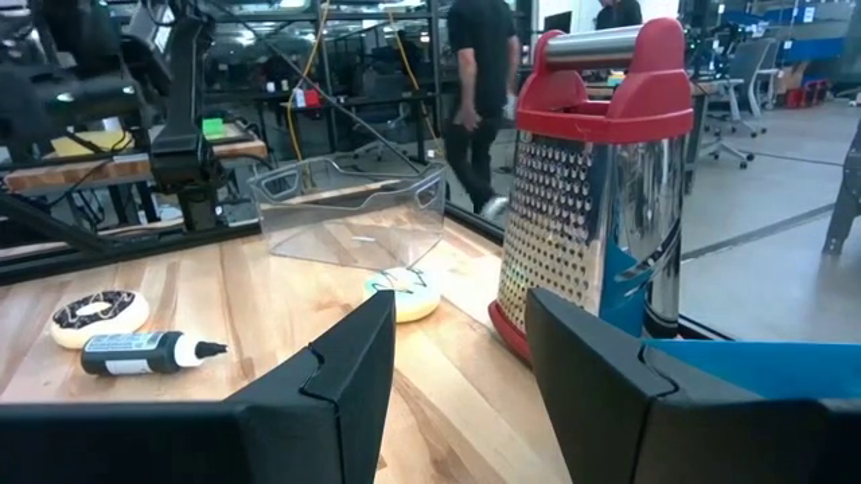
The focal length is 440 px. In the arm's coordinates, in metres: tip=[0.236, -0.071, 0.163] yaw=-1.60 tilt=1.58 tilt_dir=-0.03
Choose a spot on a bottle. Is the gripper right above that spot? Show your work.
Bottle: pixel (127, 354)
Where the gripper would land: below the image
Offset right in the image ≈ -0.283 m
Offset up in the image ≈ 0.219 m
Image right, in the arm's axes = (cos(yaw), sin(yaw)) = (cos(-1.60), sin(-1.60)) = (-0.029, -1.000)
Image up, in the arm's axes = (-sin(yaw), cos(yaw)) = (1.000, -0.029)
Move = offset right · image right + offset up · image up = -0.283 · (-0.029, -1.000) + 0.219 · (1.000, -0.029) = (0.227, 0.277) m
Target = tip + move = (0.236, -0.071) + (0.227, 0.277) = (0.463, 0.206) m
Distance to move = √(0.227² + 0.277²) = 0.358 m
Lined up (within 0.02 m)? 0.358 ≥ 0.02, so no
